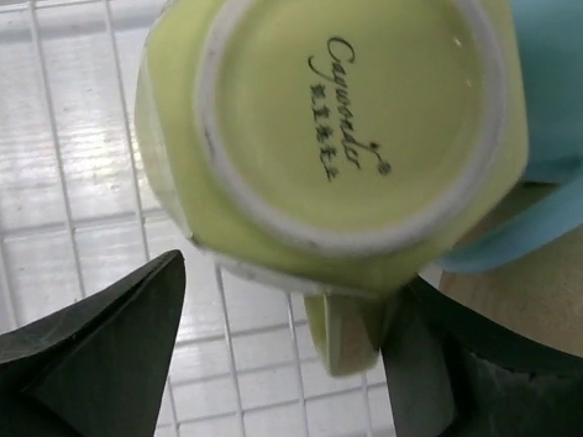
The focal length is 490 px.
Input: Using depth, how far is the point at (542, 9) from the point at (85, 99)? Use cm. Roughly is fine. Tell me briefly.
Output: About 18 cm, straight-line.
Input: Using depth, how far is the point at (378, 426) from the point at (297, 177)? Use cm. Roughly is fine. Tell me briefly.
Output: About 22 cm, straight-line.
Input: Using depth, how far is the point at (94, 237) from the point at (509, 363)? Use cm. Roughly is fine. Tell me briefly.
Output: About 19 cm, straight-line.
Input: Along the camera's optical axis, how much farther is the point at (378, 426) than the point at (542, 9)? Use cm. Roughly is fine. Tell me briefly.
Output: I'd say 15 cm.
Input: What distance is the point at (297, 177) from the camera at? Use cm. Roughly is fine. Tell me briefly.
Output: It's 7 cm away.
